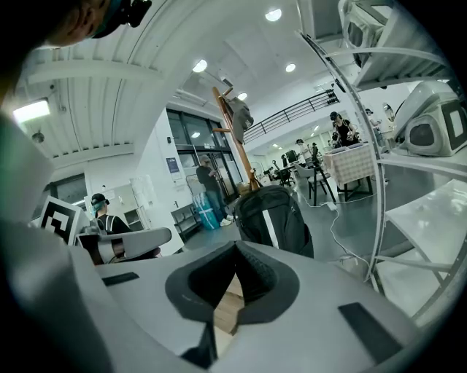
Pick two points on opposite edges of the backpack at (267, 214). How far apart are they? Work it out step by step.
Actual size ≈ 29.3 cm
Edges: (234, 206), (306, 224)
Size in pixels = sqrt((306 - 234)^2 + (224 - 206)^2) = 74 px
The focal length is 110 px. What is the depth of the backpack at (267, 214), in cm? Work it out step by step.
Depth = focal length * actual size / size in pixels = 110 * 29.3 / 74 = 43.6 cm
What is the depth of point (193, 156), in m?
3.80
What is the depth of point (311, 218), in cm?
137.2
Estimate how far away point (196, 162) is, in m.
3.83
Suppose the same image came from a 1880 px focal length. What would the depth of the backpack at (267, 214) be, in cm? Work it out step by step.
Depth = focal length * actual size / size in pixels = 1880 * 29.3 / 74 = 744.4 cm
